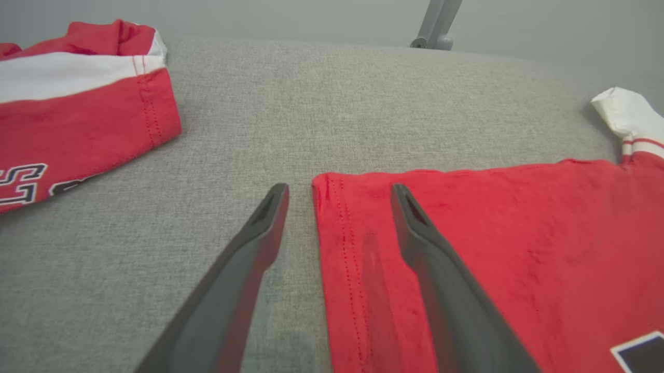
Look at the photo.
The real-world distance between point (50, 180) and the bare grey cushion at (310, 104) is approximately 16 centimeters.
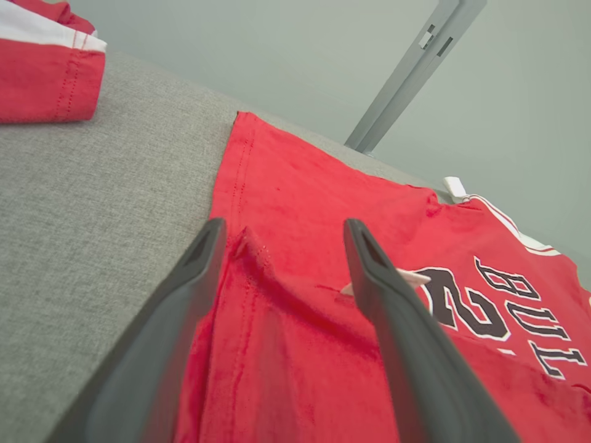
The real-world distance between the red hem at (251, 295) and point (364, 397) is approximately 6 centimeters.
